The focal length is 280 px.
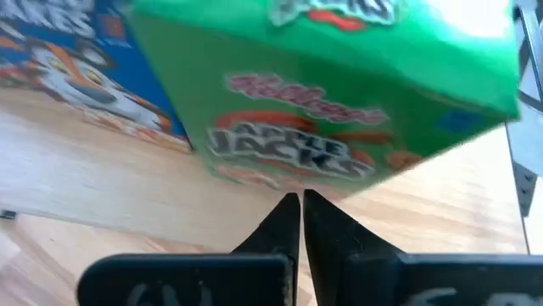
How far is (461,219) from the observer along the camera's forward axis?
0.550 feet

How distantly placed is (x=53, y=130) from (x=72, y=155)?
0.81 inches

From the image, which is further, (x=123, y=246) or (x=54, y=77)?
(x=123, y=246)

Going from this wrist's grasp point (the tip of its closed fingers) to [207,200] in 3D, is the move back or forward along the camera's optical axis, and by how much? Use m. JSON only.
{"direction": "forward", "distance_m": 0.045}

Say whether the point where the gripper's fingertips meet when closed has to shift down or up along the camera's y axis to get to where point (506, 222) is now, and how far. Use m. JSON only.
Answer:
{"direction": "down", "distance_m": 0.025}

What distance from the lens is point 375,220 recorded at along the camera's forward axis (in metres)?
0.161

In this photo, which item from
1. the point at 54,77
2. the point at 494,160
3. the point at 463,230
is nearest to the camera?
the point at 54,77

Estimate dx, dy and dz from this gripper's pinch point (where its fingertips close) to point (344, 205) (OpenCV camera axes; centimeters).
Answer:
(3.0, 1.2, 5.3)

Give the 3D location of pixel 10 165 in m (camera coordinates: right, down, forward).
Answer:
(-0.144, 0.007, 0.148)

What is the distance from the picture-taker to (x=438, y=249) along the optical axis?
15.9 cm

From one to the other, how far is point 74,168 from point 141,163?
36 mm

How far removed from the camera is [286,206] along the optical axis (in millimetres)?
85

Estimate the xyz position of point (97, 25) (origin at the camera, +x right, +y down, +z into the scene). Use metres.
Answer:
(-0.051, -0.036, 0.078)

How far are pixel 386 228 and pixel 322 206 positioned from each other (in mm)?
93

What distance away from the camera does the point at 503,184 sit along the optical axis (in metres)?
0.181

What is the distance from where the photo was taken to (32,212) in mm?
142

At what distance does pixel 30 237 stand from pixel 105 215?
0.198 meters

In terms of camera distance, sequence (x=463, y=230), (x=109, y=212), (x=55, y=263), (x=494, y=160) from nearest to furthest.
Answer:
(x=109, y=212) → (x=463, y=230) → (x=494, y=160) → (x=55, y=263)

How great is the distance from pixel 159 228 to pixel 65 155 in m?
0.069

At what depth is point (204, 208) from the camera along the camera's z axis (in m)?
0.152

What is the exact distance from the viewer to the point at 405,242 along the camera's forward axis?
15.8cm

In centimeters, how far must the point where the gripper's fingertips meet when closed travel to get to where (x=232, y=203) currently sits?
5.8

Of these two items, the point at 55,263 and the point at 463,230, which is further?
the point at 55,263

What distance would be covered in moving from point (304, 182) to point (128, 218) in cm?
9.5

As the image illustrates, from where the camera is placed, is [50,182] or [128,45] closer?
[128,45]

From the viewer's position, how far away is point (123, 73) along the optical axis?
0.321ft

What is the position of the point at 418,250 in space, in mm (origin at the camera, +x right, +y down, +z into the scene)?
(82, 56, 158)
